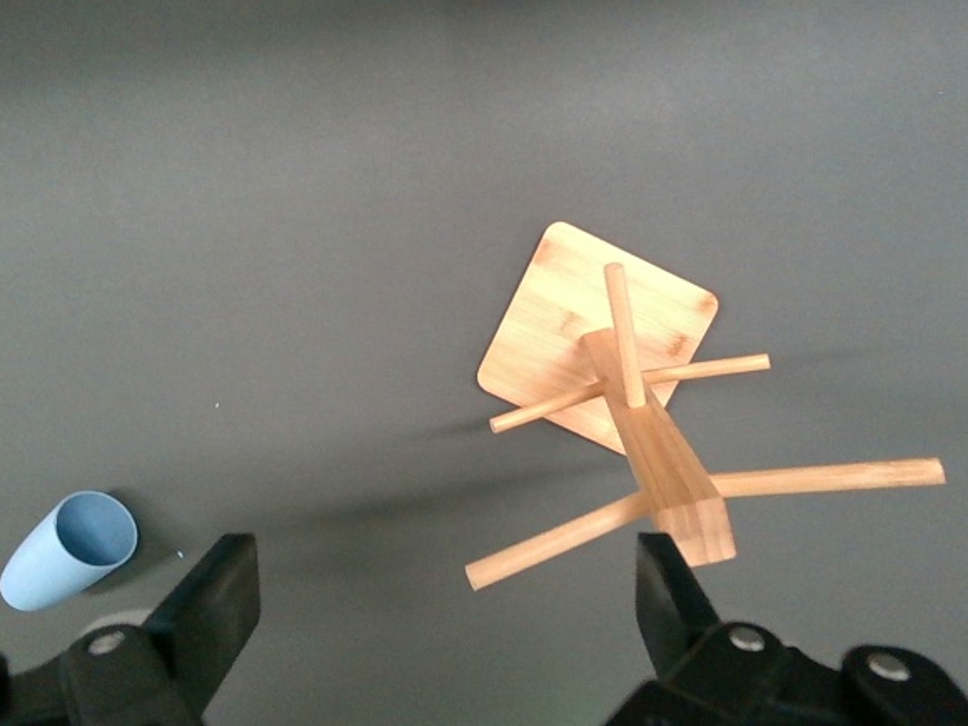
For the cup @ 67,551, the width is 7 cm.
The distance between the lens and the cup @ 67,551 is 55 cm.
